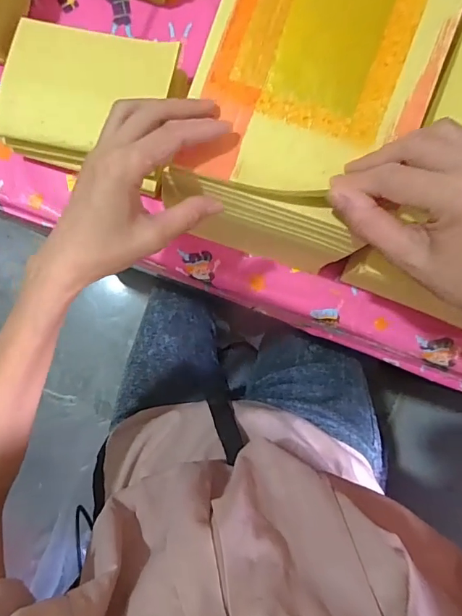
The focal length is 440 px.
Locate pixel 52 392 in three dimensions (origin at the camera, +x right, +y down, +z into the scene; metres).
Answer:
(-0.501, 0.237, 1.142)

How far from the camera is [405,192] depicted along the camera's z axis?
0.898 ft

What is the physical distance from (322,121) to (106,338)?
977 mm

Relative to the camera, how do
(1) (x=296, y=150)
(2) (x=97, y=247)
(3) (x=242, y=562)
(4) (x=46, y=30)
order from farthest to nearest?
(4) (x=46, y=30) > (1) (x=296, y=150) > (2) (x=97, y=247) > (3) (x=242, y=562)

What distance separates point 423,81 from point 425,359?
10.02 inches

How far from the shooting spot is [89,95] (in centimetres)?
40.3

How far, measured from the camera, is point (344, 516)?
308 mm

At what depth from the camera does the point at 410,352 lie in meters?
0.471

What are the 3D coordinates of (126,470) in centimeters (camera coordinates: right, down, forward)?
(-12.4, 18.9, 48.3)

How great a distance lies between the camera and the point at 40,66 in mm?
400

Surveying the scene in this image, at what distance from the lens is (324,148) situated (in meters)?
0.327

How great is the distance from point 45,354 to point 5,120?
0.782ft

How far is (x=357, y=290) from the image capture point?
1.531 ft

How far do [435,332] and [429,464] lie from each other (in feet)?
2.128

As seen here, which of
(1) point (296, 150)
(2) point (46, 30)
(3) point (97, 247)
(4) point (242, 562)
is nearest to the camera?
(4) point (242, 562)

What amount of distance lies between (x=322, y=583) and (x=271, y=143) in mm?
283

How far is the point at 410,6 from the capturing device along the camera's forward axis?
0.339 meters

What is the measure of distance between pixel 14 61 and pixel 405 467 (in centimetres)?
107.6

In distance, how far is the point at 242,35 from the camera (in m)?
0.326

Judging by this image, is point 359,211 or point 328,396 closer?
point 359,211

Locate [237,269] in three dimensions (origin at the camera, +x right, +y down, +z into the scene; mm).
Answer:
(2, -37, 461)

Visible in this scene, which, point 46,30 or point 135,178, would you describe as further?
point 46,30
